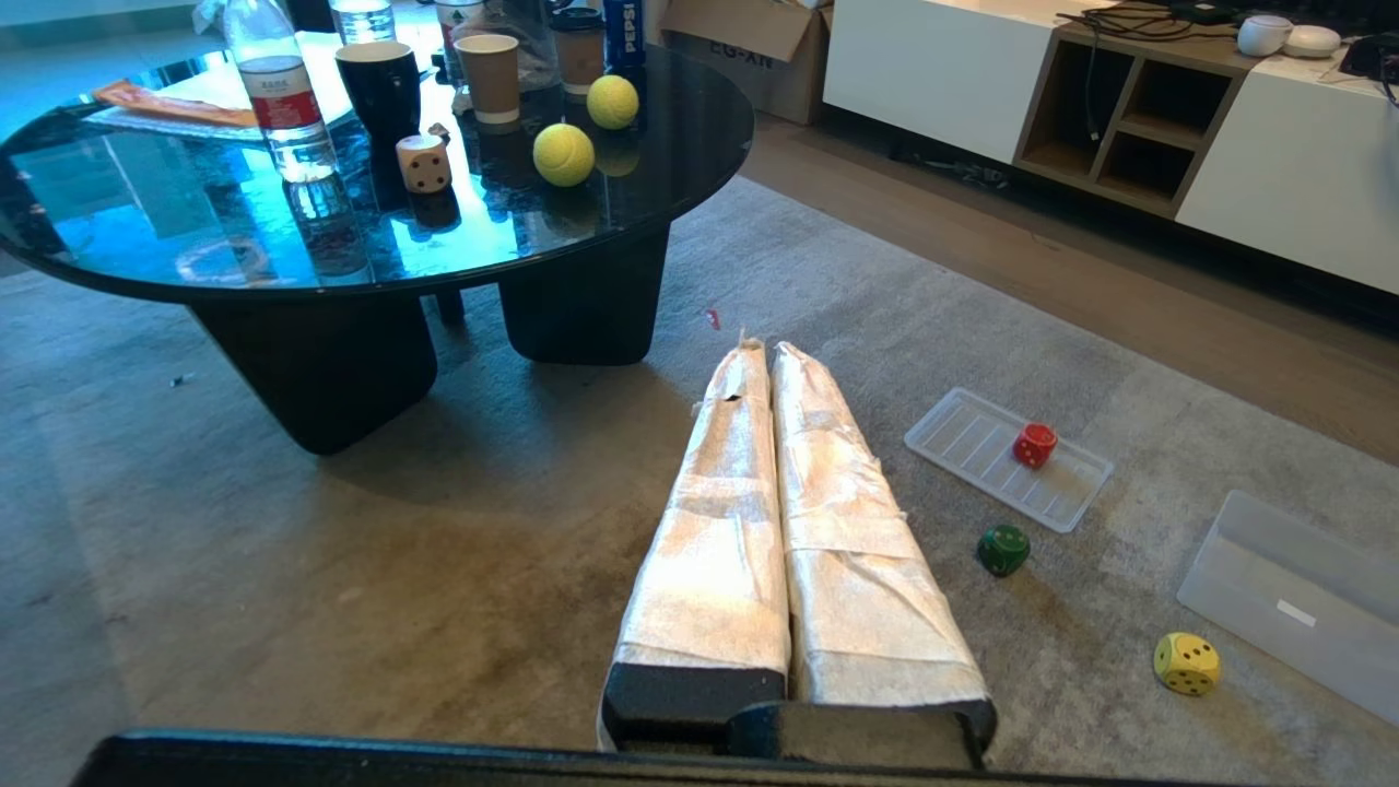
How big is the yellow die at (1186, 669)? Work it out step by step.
True span ≈ 6.8 cm
Edge pixels: (1186, 633), (1186, 694)
Span in pixels = 694 − 633 = 61 px
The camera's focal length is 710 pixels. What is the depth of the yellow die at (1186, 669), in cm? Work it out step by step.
Distance from the camera = focal length × true span / span in pixels = 710 × 6.8 / 61 = 79.1 cm
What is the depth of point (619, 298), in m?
1.142
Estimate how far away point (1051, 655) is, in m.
0.844
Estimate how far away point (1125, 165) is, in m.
1.581
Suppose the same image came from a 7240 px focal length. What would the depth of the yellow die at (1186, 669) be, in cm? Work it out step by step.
Distance from the camera = focal length × true span / span in pixels = 7240 × 6.8 / 61 = 807.1 cm
